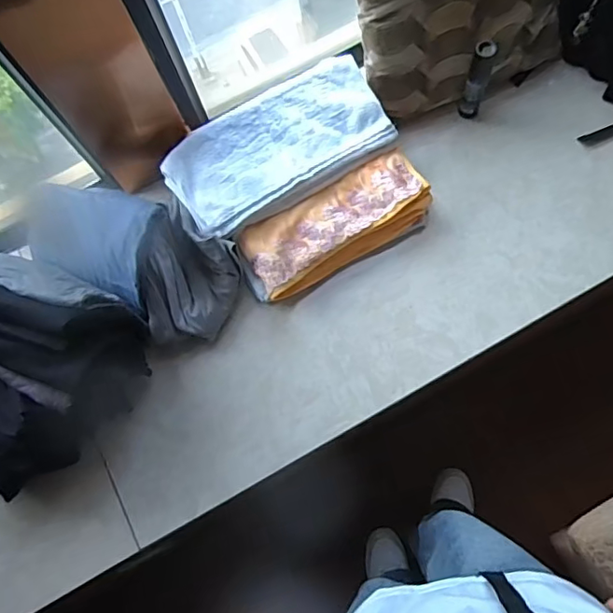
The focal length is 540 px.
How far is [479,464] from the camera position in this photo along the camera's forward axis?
1.257m

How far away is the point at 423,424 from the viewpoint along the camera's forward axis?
129.2cm

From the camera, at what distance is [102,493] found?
920 millimetres

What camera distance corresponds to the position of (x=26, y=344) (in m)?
0.810

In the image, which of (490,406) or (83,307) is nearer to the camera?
(83,307)

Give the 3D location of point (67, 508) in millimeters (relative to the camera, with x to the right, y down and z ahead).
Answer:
(-397, 337, 913)

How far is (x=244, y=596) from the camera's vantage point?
1.178 metres

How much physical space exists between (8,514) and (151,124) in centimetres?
75.6

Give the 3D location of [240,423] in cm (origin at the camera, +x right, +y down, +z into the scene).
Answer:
(-11.3, 19.9, 93.4)

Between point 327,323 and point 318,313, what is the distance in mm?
24

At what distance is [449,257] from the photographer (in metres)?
0.961

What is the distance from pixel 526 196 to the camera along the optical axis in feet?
3.282

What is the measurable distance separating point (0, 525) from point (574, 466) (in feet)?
3.729

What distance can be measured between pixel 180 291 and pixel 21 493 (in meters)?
0.419

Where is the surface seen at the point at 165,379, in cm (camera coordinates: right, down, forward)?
(-24.8, 12.8, 96.1)

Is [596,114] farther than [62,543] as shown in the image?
Yes

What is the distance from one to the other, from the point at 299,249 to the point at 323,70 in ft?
1.105

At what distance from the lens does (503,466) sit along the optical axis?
124.1 cm

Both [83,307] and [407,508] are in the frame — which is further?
[407,508]

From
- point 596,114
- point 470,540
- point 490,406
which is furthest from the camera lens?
point 490,406

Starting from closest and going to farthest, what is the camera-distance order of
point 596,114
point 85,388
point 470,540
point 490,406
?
point 470,540 < point 85,388 < point 596,114 < point 490,406

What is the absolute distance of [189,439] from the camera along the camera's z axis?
939mm

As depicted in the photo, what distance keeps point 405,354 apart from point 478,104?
0.502m
